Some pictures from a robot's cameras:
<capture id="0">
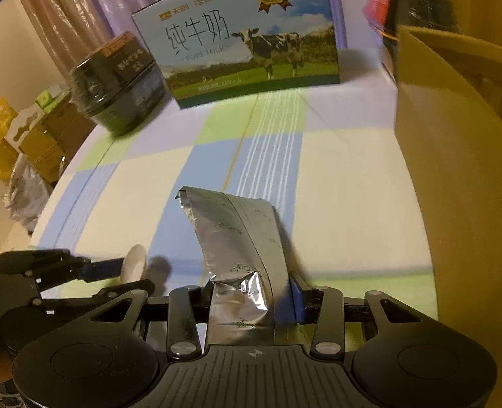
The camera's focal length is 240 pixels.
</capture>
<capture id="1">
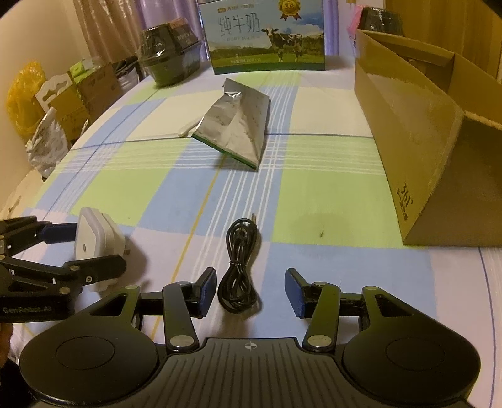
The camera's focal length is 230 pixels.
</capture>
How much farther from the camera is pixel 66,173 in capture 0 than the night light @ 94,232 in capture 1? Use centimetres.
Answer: 24.6
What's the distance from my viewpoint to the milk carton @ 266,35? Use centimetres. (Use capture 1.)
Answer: 40.0
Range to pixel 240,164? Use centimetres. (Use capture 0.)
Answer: 27.6
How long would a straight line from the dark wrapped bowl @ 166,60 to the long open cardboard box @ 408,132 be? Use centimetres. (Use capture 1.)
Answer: 53.2
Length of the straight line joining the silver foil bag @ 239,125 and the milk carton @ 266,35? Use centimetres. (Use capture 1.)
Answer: 33.2
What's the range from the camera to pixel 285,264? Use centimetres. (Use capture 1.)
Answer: 19.1
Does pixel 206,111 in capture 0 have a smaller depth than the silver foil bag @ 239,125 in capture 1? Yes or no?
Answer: no
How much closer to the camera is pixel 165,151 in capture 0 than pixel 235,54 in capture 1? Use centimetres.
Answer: 11.4
